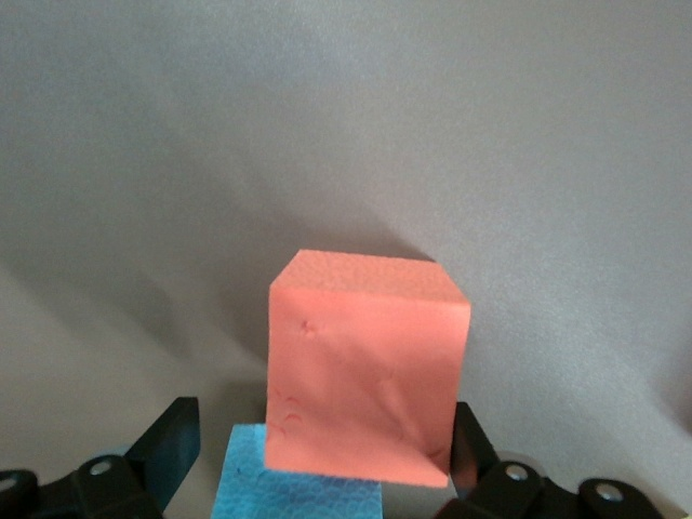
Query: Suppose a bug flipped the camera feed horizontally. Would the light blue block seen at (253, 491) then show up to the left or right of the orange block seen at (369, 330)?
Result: right
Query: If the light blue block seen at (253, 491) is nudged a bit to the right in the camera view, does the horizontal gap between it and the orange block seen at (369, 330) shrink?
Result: yes
